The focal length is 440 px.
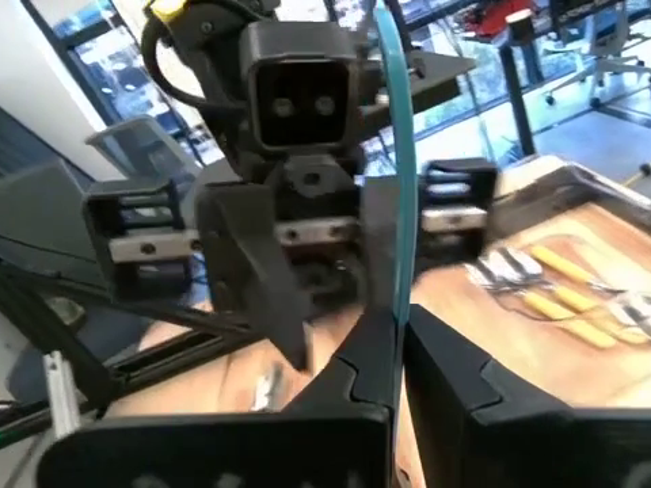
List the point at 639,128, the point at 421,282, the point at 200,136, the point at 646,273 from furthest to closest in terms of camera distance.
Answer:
the point at 200,136
the point at 639,128
the point at 421,282
the point at 646,273

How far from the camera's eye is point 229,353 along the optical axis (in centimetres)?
62.7

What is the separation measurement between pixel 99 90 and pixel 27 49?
479mm

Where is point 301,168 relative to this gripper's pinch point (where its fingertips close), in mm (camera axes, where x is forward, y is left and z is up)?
(95, 31, 53)

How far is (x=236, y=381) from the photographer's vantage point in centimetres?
56.6

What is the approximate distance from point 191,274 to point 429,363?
160mm

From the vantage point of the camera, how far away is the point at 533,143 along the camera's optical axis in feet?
8.361

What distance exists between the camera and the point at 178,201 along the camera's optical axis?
0.196 m

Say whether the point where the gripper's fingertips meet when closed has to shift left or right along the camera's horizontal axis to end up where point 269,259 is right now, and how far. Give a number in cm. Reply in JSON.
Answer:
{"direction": "left", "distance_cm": 4.2}

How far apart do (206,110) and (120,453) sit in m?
0.237

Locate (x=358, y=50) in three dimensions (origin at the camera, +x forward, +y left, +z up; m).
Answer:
(0.186, -0.014, 0.082)

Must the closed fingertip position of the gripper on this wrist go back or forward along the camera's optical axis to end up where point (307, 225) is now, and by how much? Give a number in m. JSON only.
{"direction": "forward", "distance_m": 0.098}

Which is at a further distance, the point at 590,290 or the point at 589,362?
the point at 590,290

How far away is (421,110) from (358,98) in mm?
765

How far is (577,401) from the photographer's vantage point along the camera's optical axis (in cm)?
33.9

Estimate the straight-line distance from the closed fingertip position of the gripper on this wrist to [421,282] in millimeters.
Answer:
476

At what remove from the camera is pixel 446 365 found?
70 mm

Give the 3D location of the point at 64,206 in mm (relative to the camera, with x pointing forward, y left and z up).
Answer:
(1803, 1013, 146)

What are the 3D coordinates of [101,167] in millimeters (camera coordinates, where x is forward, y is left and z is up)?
(3236, 1571, 541)

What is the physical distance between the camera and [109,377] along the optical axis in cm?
64.3

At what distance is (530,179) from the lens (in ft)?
2.005

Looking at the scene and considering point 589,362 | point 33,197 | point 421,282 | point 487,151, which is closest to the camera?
point 589,362

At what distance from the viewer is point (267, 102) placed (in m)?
0.186

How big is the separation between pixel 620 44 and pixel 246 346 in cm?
319.2

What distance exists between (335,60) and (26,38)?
355.1cm

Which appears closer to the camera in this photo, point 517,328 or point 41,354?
point 517,328

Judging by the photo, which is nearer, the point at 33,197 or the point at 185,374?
the point at 185,374
